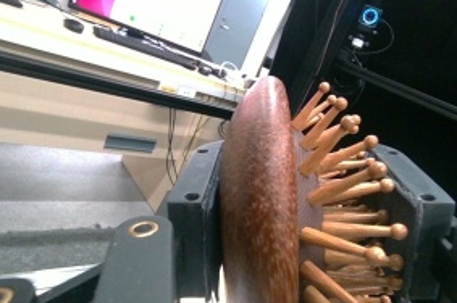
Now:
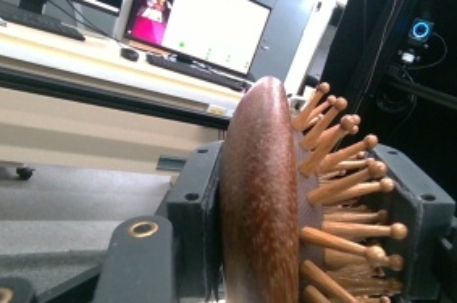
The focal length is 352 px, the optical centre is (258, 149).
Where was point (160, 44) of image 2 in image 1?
[108, 16]
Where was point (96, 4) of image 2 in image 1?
out of view
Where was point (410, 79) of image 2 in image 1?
[359, 64]
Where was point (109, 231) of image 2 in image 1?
[53, 212]
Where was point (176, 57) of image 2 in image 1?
[127, 31]
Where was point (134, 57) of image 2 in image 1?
[79, 28]
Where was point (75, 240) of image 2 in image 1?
[14, 221]
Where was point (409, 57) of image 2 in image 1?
[359, 42]
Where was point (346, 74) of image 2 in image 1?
[298, 57]
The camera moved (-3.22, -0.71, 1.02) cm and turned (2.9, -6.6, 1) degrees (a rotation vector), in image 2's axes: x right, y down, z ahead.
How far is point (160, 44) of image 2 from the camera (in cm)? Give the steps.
Same point in image 1: (108, 16)
Lens distortion: small
Corrected for the turn = (108, 16) rotated by (-2.9, 6.6, -1) degrees = (154, 43)
Disparity in x = 154 - 160 = -6 px, too small to triangulate
Depth by eye ≈ 155.1 cm
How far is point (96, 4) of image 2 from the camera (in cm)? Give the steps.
Same point in image 1: out of view, so can't triangulate
Depth by eye ≈ 142.3 cm
